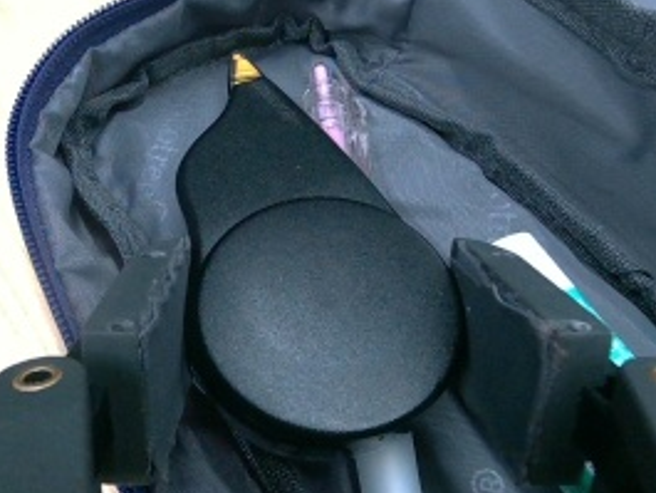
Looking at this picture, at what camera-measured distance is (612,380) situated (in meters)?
0.07

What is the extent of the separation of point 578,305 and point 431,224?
0.211 feet

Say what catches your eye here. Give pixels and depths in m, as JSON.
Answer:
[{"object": "pink pen", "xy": [335, 105], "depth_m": 0.150}, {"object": "case", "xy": [545, 87], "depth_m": 0.136}]

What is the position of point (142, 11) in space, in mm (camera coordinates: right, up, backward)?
(-46, 59, -130)

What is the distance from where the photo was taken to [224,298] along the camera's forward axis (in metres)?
0.09

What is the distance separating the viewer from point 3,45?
18.4 cm

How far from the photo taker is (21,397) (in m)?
0.06

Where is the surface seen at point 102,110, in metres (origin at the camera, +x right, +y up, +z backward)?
(-0.059, 0.036, -0.136)

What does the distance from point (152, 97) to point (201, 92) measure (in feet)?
0.05

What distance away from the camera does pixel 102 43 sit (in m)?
0.13

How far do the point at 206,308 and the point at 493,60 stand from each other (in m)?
0.10

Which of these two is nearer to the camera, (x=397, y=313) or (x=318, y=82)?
(x=397, y=313)

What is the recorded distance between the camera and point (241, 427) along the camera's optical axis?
85 millimetres

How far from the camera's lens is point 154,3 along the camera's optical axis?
13.1 cm

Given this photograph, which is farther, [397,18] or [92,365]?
[397,18]

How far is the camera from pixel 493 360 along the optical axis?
3.31 inches

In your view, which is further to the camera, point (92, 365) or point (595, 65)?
point (595, 65)

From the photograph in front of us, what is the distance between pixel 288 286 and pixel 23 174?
64 millimetres
